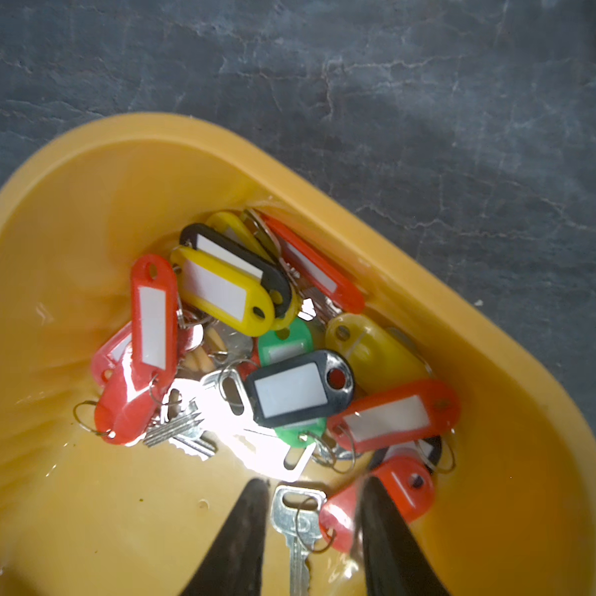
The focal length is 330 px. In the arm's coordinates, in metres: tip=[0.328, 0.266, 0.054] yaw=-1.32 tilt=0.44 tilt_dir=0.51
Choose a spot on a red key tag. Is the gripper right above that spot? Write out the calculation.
Red key tag: pixel (152, 274)
Spot straight below the gripper: (326, 432)
Offset right in the picture: about -0.066 m
Offset up in the picture: about 0.056 m
Picture right, in the arm's axes = (cos(yaw), sin(yaw)) = (cos(-1.32), sin(-1.32)) = (0.248, -0.969)
Picture up, in the arm's axes = (-sin(yaw), cos(yaw)) = (0.969, 0.248)
Move = offset right * picture right + offset up * picture up = -0.066 * (0.248, -0.969) + 0.056 * (0.969, 0.248) = (0.038, 0.078) m
Goal = tip + move = (0.328, 0.266) + (0.038, 0.078) = (0.366, 0.344) m
Distance to move = sqrt(0.038^2 + 0.078^2) = 0.087 m
Lined up (within 0.02 m)? 0.087 >= 0.02, so no
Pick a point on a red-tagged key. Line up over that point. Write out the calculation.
Red-tagged key: pixel (410, 412)
Spot straight below the gripper: (326, 432)
Offset right in the picture: about 0.030 m
Offset up in the picture: about 0.012 m
Picture right, in the arm's axes = (cos(yaw), sin(yaw)) = (cos(-1.32), sin(-1.32)) = (0.248, -0.969)
Picture up, in the arm's axes = (-sin(yaw), cos(yaw)) = (0.969, 0.248)
Move = offset right * picture right + offset up * picture up = 0.030 * (0.248, -0.969) + 0.012 * (0.969, 0.248) = (0.019, -0.026) m
Goal = tip + move = (0.328, 0.266) + (0.019, -0.026) = (0.347, 0.240) m
Distance to move = sqrt(0.019^2 + (-0.026)^2) = 0.032 m
Lined up before moving (within 0.02 m)? 0.032 >= 0.02, so no
